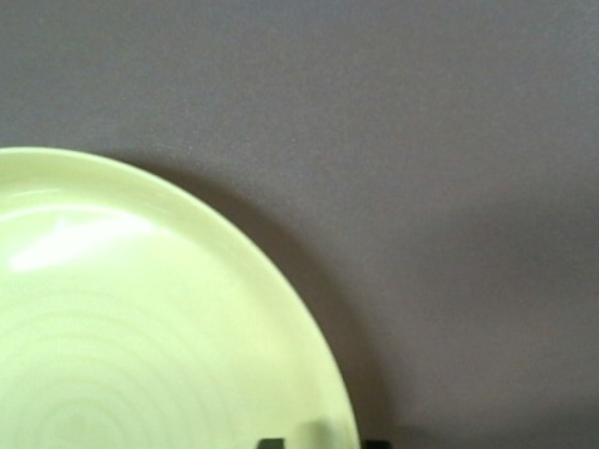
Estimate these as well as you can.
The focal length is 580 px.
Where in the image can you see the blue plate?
I can't find the blue plate in this picture.
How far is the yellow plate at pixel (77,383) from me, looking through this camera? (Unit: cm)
Approx. 18.2 cm
